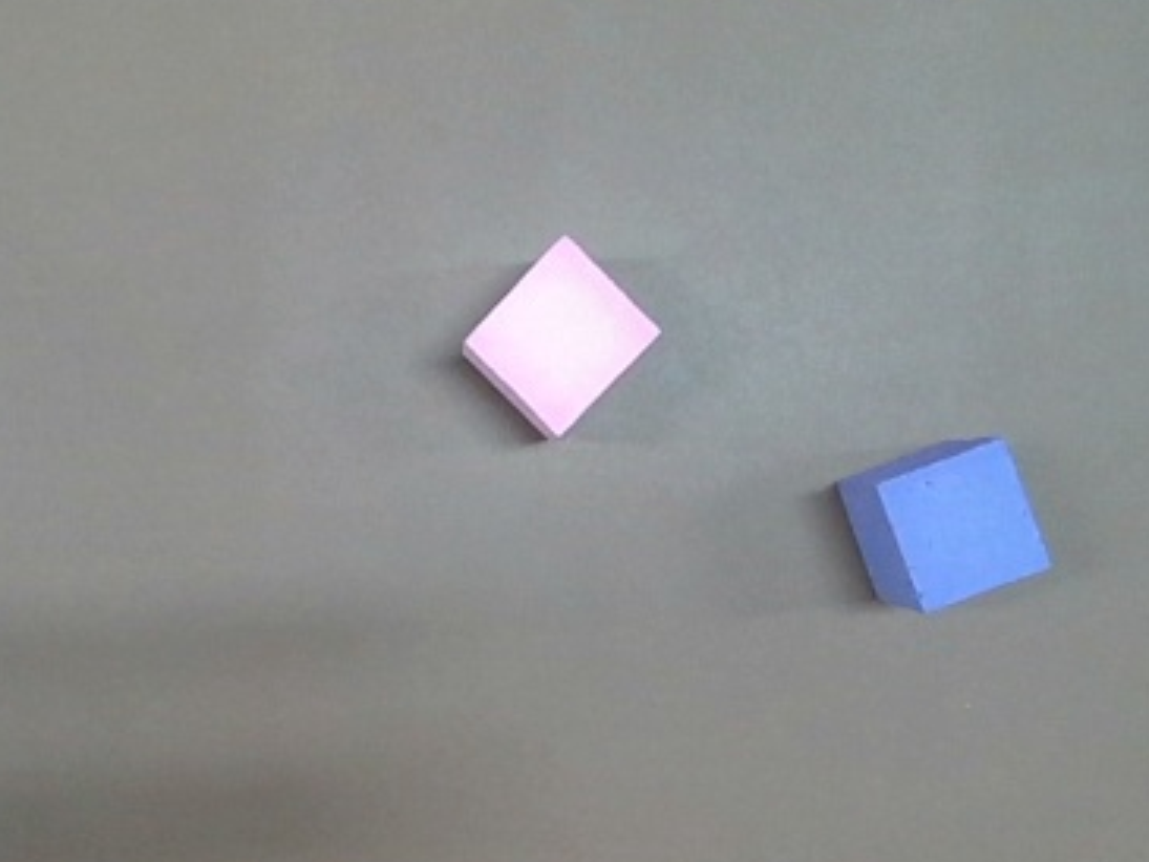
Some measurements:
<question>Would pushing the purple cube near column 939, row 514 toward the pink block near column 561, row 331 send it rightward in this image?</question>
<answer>no</answer>
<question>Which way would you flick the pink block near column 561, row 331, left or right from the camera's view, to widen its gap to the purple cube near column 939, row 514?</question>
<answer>left</answer>
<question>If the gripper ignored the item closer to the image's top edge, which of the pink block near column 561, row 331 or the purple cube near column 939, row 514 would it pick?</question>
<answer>the purple cube</answer>
